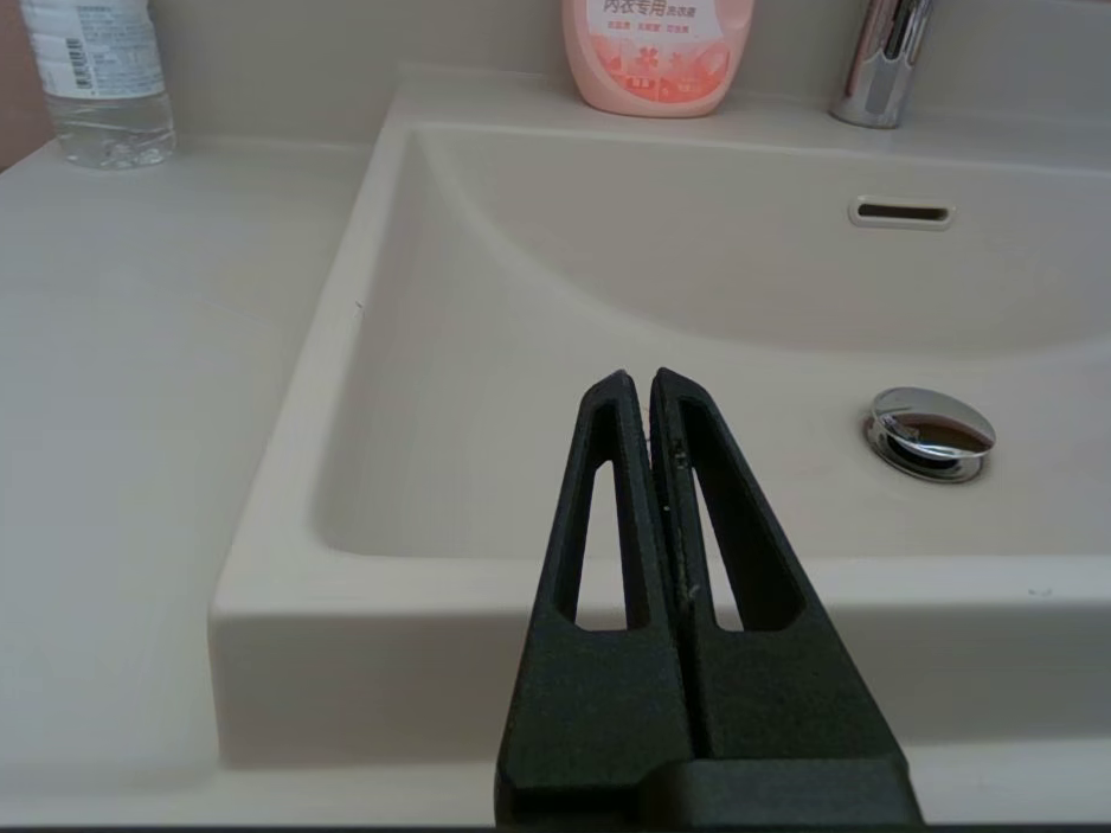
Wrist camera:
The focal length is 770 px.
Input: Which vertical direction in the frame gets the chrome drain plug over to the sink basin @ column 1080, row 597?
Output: Down
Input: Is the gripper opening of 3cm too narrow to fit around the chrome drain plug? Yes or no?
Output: Yes
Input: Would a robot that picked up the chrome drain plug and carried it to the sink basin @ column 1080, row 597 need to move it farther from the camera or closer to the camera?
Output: Closer
